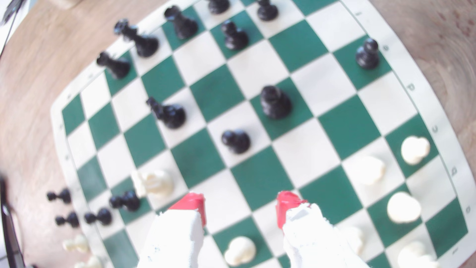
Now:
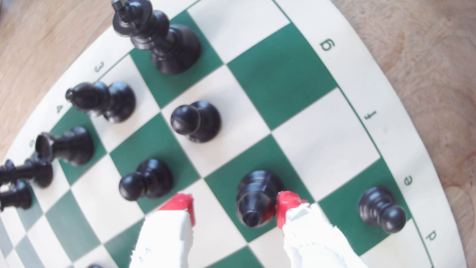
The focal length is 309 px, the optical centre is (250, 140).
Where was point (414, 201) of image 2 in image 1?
[392, 61]
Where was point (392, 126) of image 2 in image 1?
[372, 20]
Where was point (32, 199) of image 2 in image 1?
[129, 70]
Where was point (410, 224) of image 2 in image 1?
[393, 75]
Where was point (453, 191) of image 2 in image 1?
[421, 62]
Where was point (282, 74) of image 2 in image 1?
out of view
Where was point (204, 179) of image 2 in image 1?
[267, 39]
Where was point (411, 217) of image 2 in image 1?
[392, 70]
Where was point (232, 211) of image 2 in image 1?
[282, 56]
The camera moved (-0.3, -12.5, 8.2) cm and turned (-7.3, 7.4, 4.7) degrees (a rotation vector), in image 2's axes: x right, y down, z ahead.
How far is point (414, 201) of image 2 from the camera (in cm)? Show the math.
Same point in image 1: (392, 61)
Lens distortion: too large to triangulate
Depth ≈ 12.6 cm
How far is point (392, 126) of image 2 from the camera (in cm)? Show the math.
Same point in image 1: (372, 20)
Lens distortion: too large to triangulate
Depth ≈ 12.7 cm
